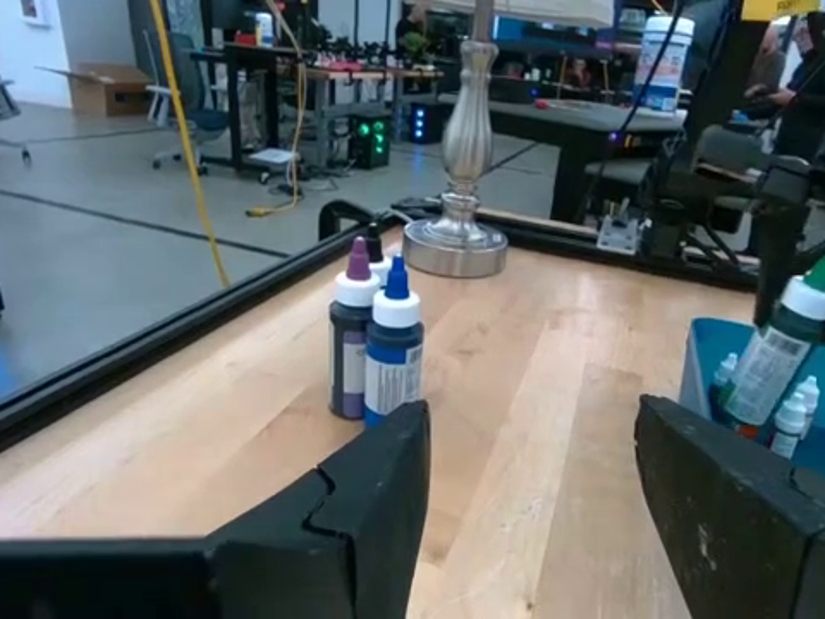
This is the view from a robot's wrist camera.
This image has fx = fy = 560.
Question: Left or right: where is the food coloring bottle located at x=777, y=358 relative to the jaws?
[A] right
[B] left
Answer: [A]

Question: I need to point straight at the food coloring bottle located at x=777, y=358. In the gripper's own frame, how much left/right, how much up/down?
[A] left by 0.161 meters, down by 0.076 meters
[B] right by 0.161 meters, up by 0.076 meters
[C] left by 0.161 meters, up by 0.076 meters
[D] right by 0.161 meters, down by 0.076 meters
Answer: [D]

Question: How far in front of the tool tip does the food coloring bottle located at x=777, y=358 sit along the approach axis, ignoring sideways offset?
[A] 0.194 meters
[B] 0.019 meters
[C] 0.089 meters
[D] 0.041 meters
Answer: [A]

